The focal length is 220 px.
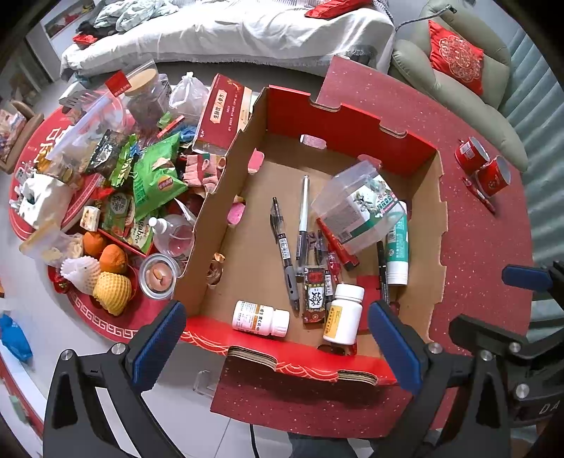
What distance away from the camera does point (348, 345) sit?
229 mm

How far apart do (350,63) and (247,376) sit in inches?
25.35

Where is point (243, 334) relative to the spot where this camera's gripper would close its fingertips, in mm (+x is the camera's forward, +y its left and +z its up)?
(77, 35, -62)

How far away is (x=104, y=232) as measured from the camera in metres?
0.38

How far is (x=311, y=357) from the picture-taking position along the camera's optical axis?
188 millimetres

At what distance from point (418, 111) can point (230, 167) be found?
0.45 metres

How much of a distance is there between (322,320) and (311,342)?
1.17 inches

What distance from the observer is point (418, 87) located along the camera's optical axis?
60.9 centimetres

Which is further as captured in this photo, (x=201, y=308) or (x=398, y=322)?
(x=201, y=308)

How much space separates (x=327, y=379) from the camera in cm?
14.4

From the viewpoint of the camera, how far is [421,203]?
0.24 metres

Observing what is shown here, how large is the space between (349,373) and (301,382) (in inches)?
3.36

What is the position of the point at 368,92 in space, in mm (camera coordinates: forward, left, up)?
(346, -190, 310)

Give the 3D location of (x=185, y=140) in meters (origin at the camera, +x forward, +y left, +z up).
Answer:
(0.440, 0.214, 0.236)

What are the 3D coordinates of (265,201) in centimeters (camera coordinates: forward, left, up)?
(26.8, 1.4, 4.9)

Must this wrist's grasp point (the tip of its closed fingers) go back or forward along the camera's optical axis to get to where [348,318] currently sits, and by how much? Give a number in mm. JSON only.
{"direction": "forward", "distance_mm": 67}

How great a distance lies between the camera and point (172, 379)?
2.021 ft

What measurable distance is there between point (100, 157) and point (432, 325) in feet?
2.17

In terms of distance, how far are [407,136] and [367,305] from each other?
0.22 meters

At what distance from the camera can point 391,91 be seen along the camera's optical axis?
35.6cm

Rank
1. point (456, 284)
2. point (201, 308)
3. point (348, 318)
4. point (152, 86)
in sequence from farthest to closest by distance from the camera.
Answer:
1. point (152, 86)
2. point (456, 284)
3. point (201, 308)
4. point (348, 318)

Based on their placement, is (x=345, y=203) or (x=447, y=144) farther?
(x=447, y=144)

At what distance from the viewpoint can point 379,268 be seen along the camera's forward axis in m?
0.25

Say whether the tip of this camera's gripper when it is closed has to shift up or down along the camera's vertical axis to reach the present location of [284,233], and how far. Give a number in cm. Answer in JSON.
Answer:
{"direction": "up", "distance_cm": 4.4}

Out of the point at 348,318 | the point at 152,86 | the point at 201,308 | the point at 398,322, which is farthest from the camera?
the point at 152,86

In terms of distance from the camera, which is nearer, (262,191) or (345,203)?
(345,203)

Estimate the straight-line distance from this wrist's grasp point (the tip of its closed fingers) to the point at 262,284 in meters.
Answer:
0.12
